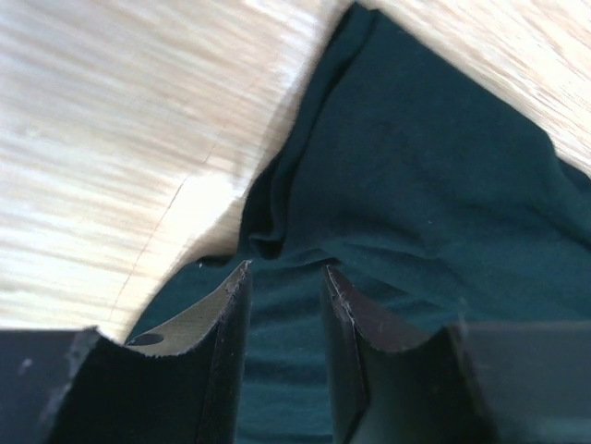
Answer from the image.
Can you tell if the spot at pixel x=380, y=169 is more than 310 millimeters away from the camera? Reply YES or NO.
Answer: NO
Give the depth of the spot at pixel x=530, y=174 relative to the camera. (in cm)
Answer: Roughly 20.5 centimeters.
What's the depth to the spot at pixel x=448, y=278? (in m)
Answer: 0.245 meters, roughly.
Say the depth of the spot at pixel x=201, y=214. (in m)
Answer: That's 0.185 meters.
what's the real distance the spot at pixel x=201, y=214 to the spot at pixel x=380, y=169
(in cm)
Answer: Somewhere around 9.5 centimeters.
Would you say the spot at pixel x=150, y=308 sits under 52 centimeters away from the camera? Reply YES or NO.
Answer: YES
